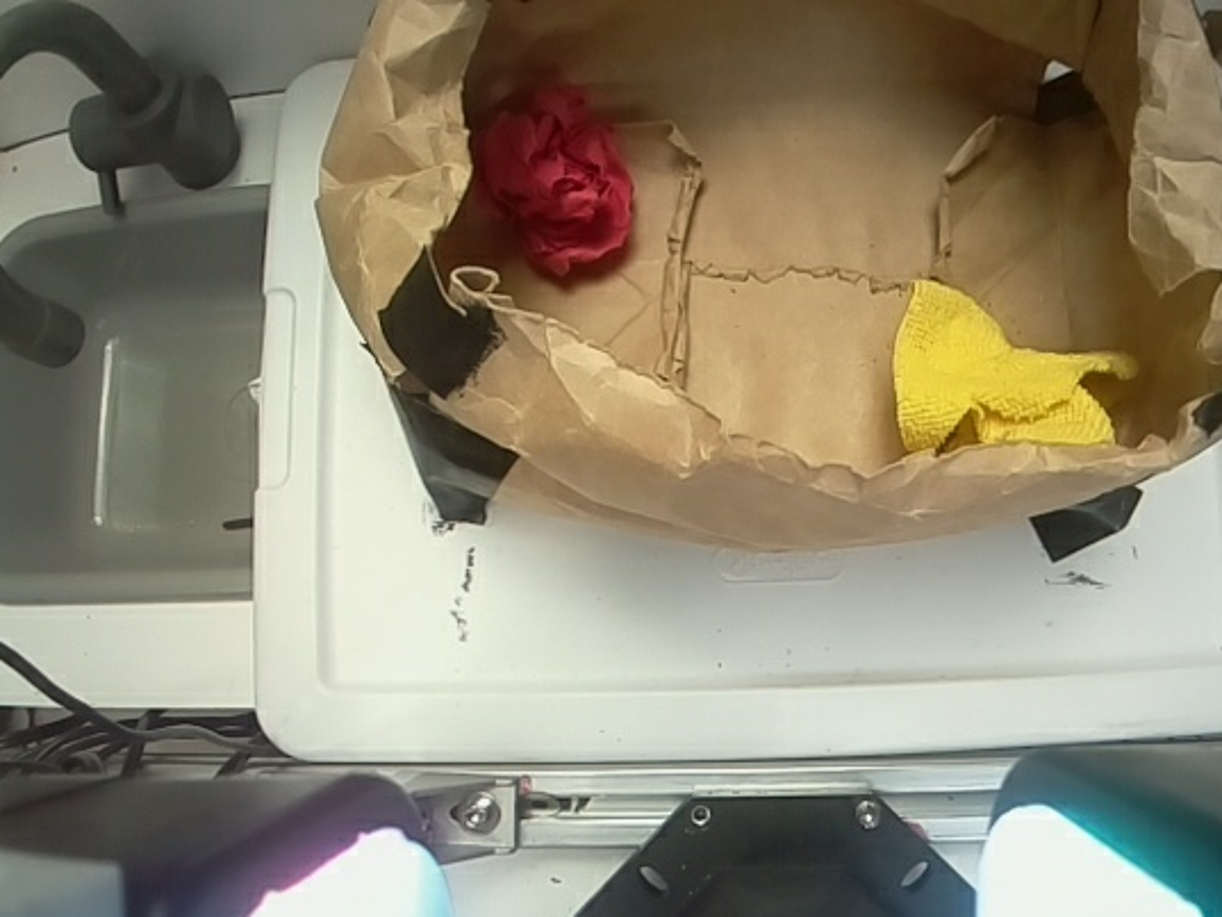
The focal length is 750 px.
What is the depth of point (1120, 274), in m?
0.277
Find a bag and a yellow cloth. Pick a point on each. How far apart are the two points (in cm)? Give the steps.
Bag: at (745, 478), depth ≈ 16.2 cm
Yellow cloth: at (984, 374), depth ≈ 24.3 cm
Gap across the image ≈ 9.5 cm
Depth gap = 24.3 - 16.2 = 8.1 cm
Total distance = √(gap across the image² + depth gap²) = √(9.5² + 8.1²) = 12.5 cm
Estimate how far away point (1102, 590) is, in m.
0.283
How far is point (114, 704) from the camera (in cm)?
30.1
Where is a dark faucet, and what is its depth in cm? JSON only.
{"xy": [128, 103], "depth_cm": 27.7}
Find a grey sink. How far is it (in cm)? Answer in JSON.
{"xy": [119, 433], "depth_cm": 34.8}
